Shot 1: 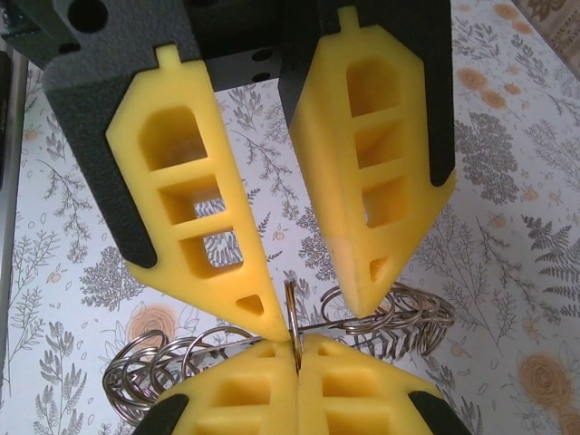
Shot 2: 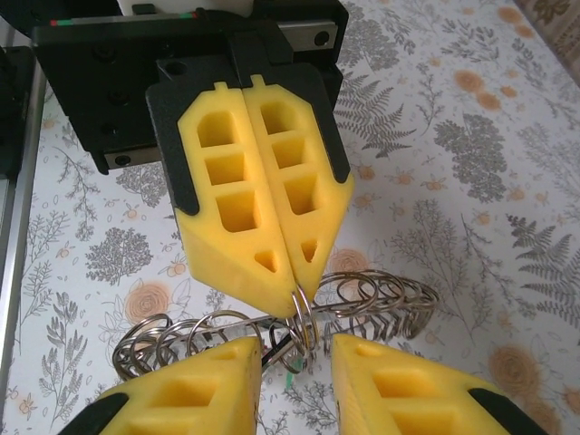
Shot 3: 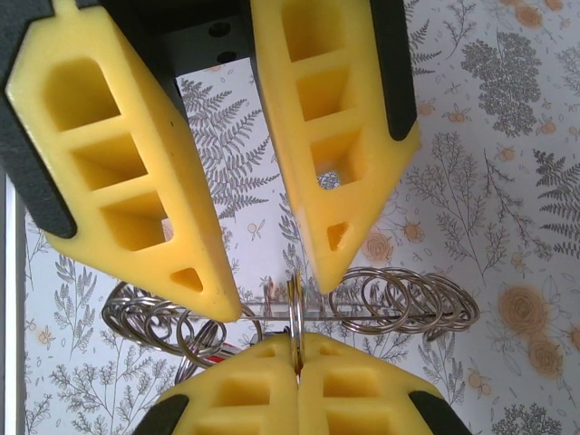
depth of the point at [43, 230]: 6.3 cm
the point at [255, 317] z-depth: 29.9 cm
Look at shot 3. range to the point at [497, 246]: 33.3 cm
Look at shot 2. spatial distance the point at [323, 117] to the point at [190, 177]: 4.3 cm
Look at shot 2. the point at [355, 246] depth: 36.4 cm
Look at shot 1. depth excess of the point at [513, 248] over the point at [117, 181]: 29.6 cm
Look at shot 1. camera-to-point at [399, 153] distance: 7.6 cm
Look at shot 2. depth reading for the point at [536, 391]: 31.2 cm
